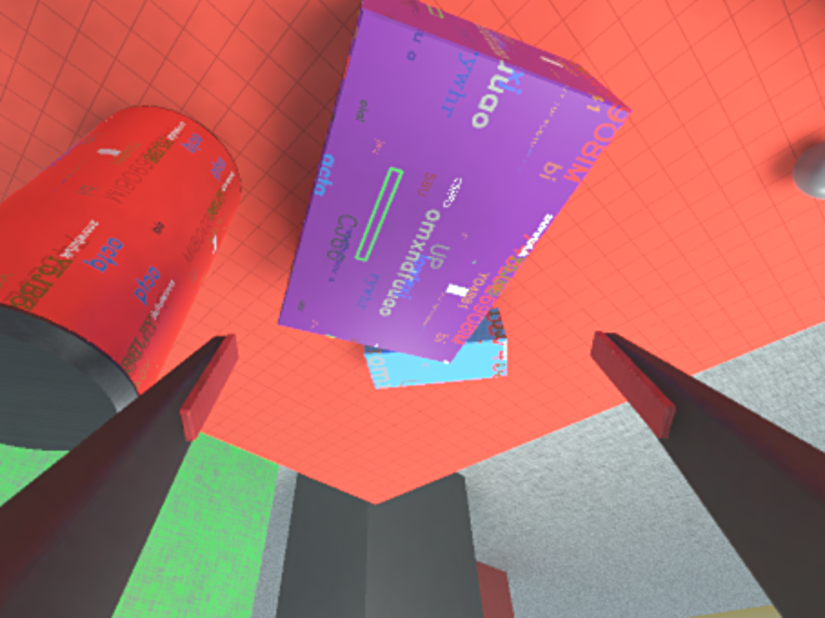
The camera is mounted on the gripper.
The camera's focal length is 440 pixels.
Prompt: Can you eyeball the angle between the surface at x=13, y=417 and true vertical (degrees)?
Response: 90 deg.

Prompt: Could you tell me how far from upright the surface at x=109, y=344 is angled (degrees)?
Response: 1 deg.

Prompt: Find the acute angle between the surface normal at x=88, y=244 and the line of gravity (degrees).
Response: 90 deg.

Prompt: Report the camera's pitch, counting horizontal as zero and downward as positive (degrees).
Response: 44 deg.

